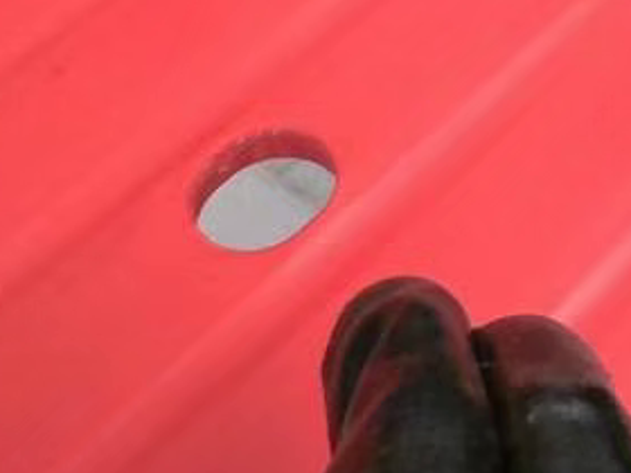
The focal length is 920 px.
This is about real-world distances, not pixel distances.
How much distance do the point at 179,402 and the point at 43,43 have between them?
101 mm

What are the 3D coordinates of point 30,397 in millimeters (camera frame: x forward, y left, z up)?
(177, 53, -31)

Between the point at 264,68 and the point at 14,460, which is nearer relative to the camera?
the point at 14,460

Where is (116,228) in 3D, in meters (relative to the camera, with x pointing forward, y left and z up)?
(0.197, 0.040, 0.001)

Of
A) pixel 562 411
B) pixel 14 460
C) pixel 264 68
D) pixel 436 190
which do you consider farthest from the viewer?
pixel 264 68

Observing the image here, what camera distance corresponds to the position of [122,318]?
0.18m

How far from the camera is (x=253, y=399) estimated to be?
171 mm

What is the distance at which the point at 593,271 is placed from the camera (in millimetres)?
177

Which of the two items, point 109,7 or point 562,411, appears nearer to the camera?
point 562,411

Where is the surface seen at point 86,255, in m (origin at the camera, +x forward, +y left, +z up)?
(0.194, 0.046, -0.004)

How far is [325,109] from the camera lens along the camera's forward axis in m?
0.21

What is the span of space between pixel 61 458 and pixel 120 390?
0.052ft

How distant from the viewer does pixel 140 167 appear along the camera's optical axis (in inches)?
8.07

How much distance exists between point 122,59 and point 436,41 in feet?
0.24

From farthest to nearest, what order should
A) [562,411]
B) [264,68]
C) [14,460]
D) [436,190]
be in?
[264,68] → [436,190] → [14,460] → [562,411]

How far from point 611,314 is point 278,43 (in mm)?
101

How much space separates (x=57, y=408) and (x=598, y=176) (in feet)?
0.38

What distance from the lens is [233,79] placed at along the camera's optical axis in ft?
0.71

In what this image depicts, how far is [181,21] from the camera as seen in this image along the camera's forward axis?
0.23m

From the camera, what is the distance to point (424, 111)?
20.4 cm

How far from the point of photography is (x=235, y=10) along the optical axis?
0.749 ft

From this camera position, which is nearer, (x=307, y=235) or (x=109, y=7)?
(x=307, y=235)

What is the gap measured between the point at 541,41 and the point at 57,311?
0.399 feet
